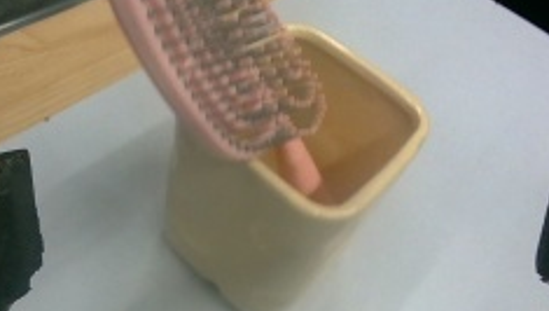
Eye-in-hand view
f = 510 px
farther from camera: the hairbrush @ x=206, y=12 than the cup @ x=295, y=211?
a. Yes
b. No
b
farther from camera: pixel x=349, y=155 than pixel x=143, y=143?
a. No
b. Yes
a
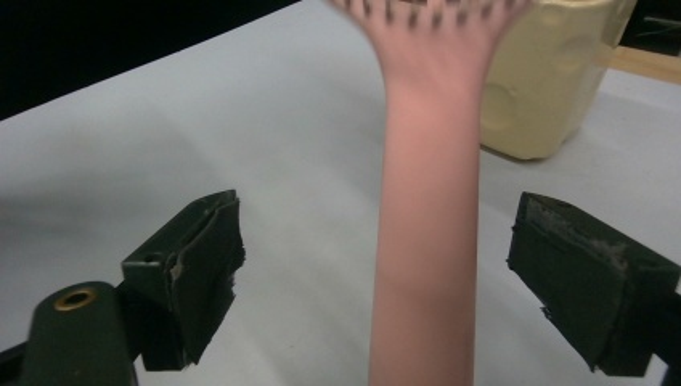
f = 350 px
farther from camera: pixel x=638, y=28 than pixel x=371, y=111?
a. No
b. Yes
b
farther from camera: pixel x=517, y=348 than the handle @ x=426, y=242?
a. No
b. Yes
b
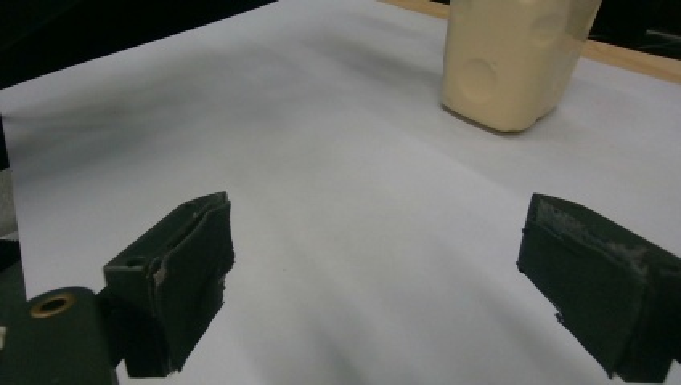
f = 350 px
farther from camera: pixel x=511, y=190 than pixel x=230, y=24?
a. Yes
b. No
b
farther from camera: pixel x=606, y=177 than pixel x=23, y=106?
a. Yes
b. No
b
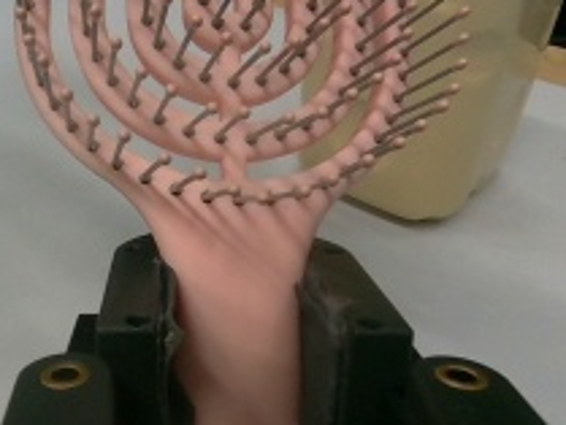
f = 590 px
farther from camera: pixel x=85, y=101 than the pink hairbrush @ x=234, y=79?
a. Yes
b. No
a
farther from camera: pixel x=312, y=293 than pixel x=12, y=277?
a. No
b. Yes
a
